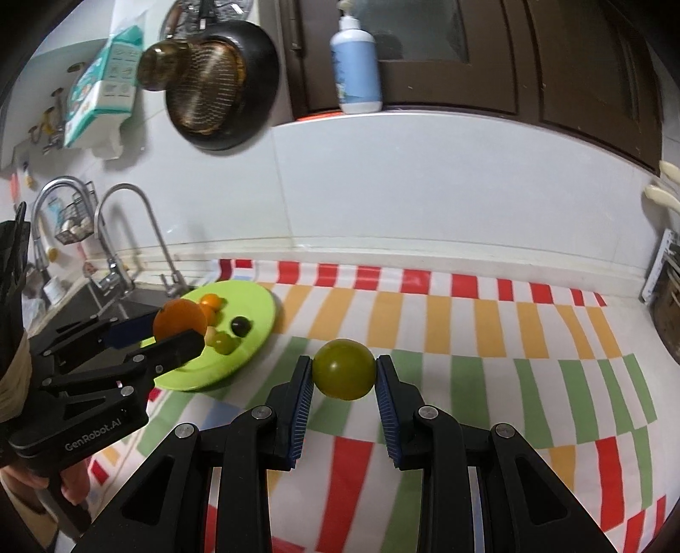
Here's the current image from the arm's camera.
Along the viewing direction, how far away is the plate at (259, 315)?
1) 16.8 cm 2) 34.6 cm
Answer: 2)
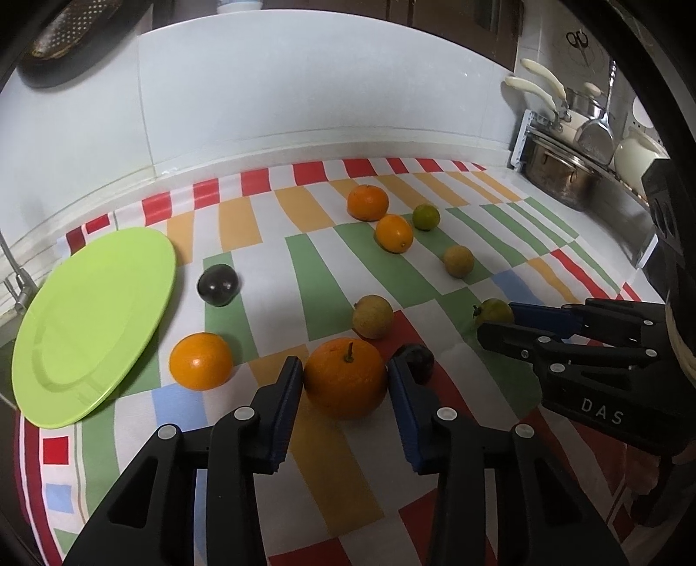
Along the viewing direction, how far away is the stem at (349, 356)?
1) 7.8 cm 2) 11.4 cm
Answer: 2)
